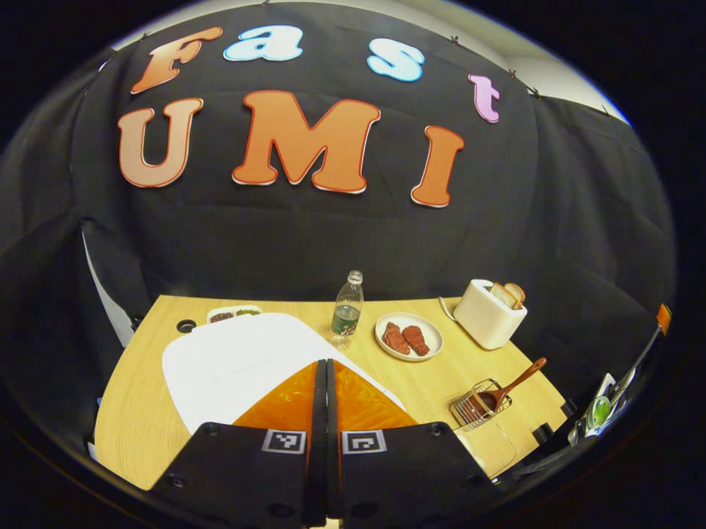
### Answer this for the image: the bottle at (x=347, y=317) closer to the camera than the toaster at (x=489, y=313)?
Yes.

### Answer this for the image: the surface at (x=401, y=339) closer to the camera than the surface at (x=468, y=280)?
Yes.

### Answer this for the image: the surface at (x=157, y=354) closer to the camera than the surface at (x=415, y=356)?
Yes.

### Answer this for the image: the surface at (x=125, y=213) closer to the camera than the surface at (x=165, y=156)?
No.

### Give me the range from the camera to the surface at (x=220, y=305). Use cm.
It's roughly 59.6 cm from the lens.

